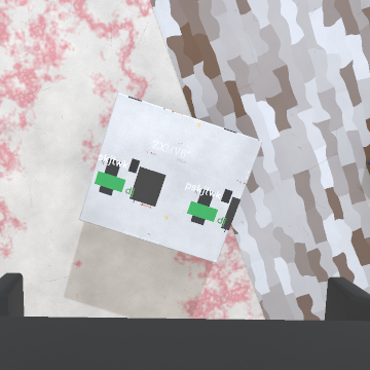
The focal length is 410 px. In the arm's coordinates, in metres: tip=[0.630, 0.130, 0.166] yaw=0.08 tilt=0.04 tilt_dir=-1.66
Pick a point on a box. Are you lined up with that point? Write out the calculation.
Box: pixel (168, 178)
Spot straight below the gripper: (162, 190)
Offset right in the image ~ 0.006 m
Offset up in the image ~ 0.011 m
Image right, in the arm's axes = (cos(yaw), sin(yaw)) = (cos(0.08), sin(0.08)) = (0.997, 0.080)
Image up, in the arm's axes = (-sin(yaw), cos(yaw)) = (-0.080, 0.997)
Move = offset right * image right + offset up * image up = 0.006 * (0.997, 0.080) + 0.011 * (-0.080, 0.997) = (0.005, 0.011) m
Goal = tip + move = (0.630, 0.130) + (0.005, 0.011) = (0.635, 0.141) m
Length of the move = sqrt(0.005**2 + 0.011**2) = 0.012 m
Lined up (within 0.02 m)? 0.012 < 0.02, so yes
